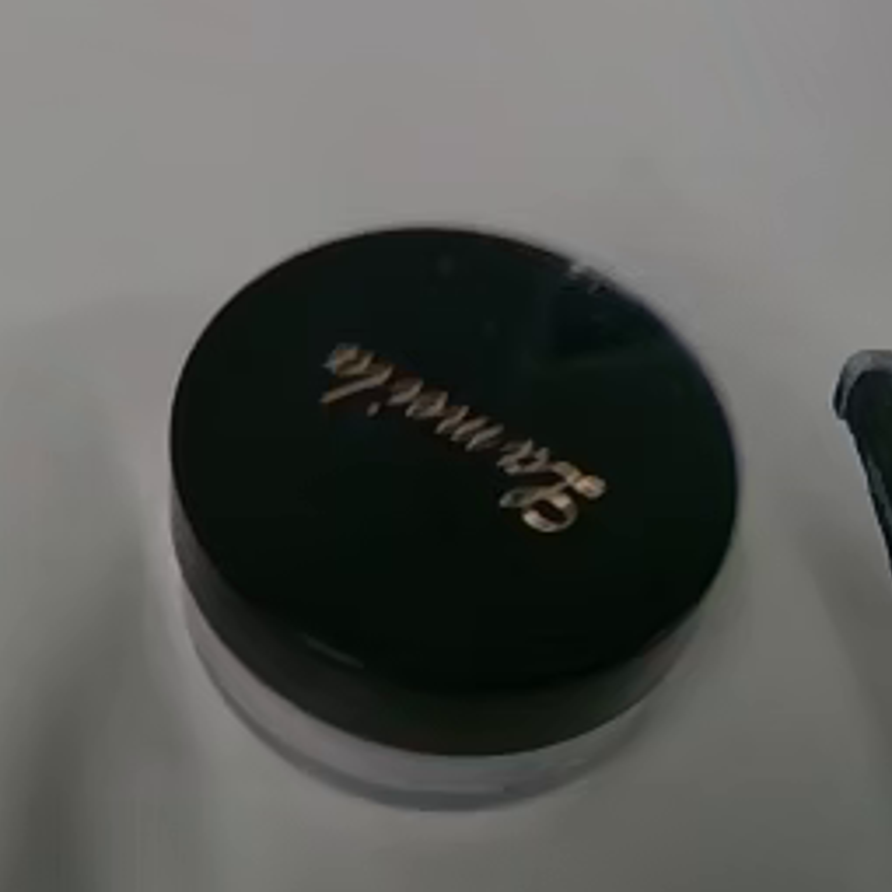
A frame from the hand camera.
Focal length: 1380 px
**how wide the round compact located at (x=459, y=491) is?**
About 4.9 cm

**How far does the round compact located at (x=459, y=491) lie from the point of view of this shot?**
About 12.3 cm

